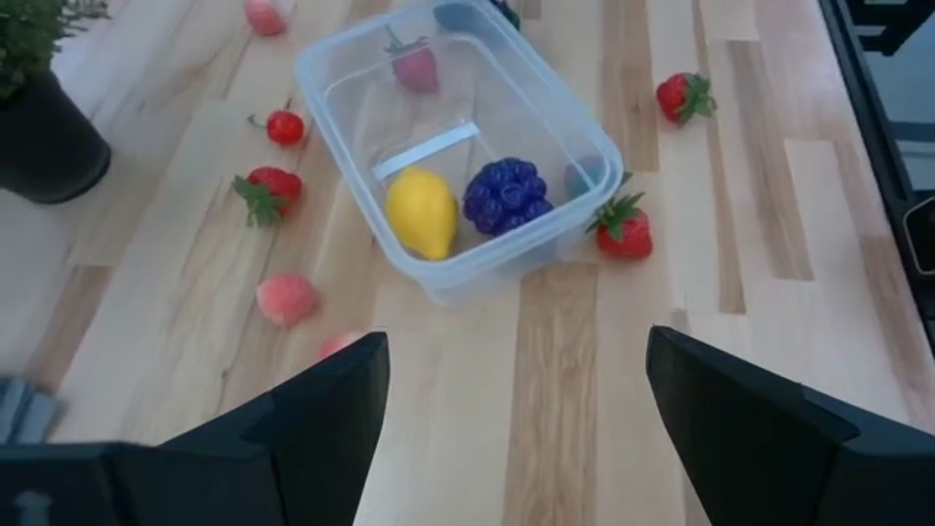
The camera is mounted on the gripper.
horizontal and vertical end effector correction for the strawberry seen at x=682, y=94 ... 13.3 cm right, 5.8 cm up
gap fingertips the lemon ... 18.1 cm
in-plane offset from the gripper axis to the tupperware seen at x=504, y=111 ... 1.0 cm right, 4.6 cm up
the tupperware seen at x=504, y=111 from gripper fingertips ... 23.3 cm
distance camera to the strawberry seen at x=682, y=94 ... 32.2 cm
